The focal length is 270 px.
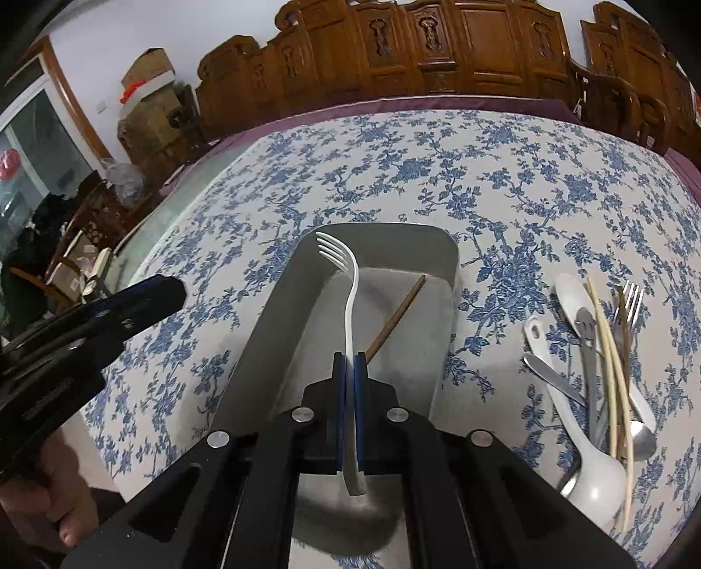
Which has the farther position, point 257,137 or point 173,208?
point 257,137

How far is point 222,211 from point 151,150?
5.217 feet

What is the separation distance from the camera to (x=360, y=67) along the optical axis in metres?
0.885

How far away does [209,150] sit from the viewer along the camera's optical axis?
4.397 feet

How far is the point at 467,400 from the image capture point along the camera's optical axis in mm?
156

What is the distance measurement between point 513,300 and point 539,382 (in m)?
0.068

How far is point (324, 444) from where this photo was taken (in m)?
0.070

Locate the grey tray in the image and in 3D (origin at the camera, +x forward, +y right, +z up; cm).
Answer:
(281, 302), at (19.5, -5.0, -0.5)

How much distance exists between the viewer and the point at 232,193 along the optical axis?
0.460 metres

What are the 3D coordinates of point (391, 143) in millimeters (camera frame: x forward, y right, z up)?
(390, 70, 250)

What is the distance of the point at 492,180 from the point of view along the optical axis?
0.892 ft

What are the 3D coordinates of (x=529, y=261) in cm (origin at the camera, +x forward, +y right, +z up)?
(19.7, 15.9, 2.9)

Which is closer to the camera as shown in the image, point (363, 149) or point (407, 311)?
point (407, 311)

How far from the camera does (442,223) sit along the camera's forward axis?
252mm

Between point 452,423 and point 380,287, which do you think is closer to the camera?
point 452,423

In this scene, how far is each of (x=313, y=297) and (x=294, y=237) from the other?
0.353ft

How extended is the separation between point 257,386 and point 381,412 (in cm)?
12.3

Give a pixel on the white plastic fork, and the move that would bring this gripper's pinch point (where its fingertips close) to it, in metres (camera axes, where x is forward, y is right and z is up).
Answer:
(349,302), offset (0.011, -0.001, 0.033)

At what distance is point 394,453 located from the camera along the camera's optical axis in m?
0.068
